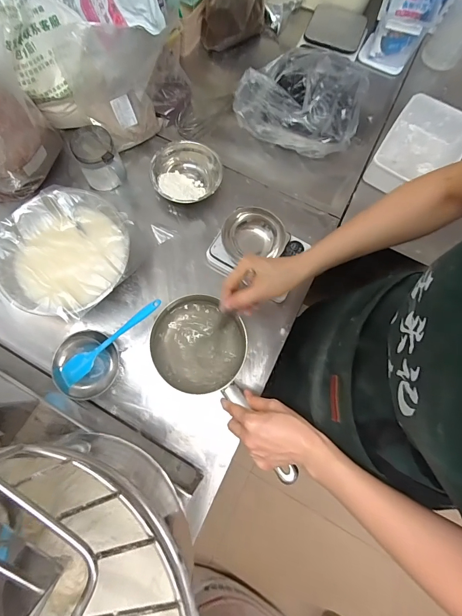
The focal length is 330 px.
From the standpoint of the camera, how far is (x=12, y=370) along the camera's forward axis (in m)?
0.519

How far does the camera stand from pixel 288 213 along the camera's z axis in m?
0.691

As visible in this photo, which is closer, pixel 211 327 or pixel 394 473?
pixel 394 473

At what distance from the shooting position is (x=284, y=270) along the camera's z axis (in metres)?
0.460

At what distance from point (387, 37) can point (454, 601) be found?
1.003 metres

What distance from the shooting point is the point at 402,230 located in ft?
1.445

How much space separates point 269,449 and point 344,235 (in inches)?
11.91

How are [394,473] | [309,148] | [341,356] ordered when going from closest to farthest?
1. [394,473]
2. [341,356]
3. [309,148]

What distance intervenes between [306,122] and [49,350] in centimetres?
66.9

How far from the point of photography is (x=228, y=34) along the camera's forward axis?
70.5 cm

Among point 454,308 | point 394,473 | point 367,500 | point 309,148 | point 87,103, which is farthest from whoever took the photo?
point 309,148

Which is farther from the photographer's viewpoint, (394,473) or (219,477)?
(219,477)

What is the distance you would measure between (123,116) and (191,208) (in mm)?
233

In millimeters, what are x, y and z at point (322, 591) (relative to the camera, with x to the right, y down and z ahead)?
(300, 961, 1319)

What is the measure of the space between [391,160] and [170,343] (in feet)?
2.099

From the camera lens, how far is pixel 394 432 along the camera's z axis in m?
0.423

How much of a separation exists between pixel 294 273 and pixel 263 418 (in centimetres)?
20.0

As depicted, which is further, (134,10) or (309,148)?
(309,148)

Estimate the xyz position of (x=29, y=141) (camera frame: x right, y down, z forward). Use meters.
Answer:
(-0.356, -0.295, 0.507)

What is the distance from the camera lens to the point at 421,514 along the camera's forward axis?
15.64 inches

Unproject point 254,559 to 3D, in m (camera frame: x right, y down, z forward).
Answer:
(0.066, 0.865, 1.300)

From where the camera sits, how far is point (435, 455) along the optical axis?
304 millimetres

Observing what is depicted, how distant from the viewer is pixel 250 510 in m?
1.329
